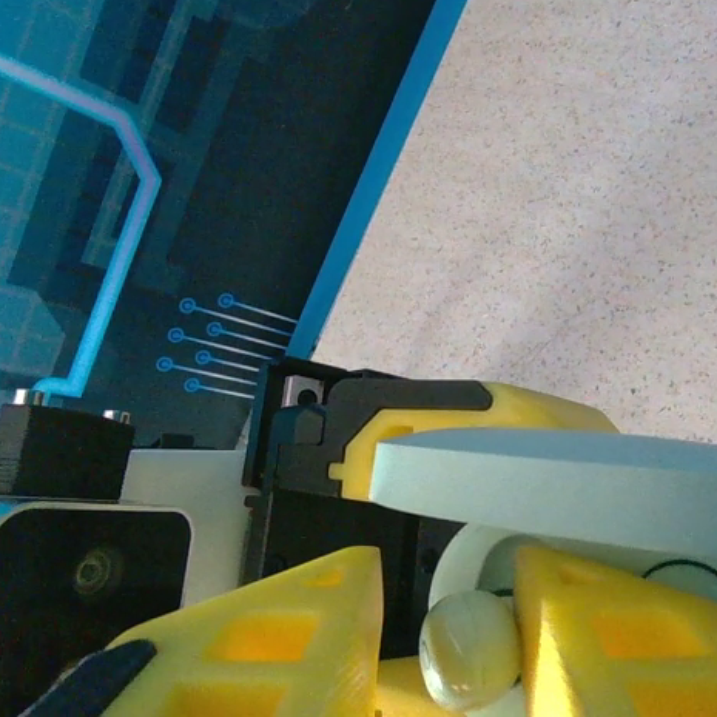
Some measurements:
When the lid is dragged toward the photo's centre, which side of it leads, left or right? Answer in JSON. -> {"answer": "left"}
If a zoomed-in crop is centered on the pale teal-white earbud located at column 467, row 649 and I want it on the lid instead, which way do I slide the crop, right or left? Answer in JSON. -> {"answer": "right"}
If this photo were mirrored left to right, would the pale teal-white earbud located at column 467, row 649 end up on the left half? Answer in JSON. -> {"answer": "yes"}
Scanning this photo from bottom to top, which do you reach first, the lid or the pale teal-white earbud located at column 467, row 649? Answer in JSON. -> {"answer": "the pale teal-white earbud"}
